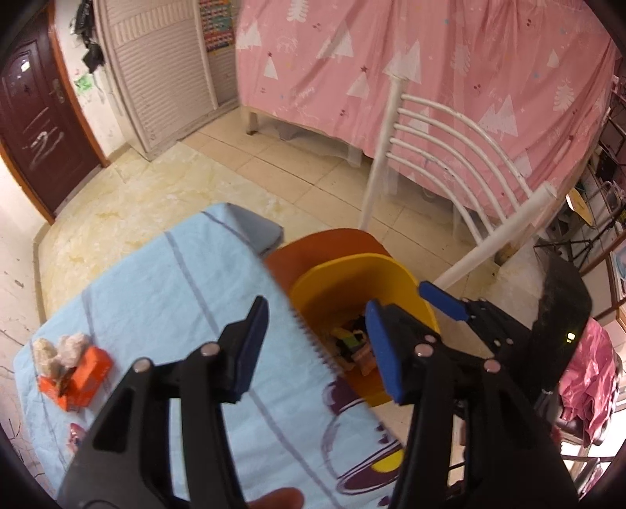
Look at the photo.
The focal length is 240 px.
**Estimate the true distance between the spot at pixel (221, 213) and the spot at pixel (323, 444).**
28 cm

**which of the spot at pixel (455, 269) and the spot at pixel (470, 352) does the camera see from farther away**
the spot at pixel (470, 352)

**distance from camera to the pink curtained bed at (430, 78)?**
77 cm

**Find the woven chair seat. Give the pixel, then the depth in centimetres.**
not in view

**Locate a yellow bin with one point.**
(352, 282)

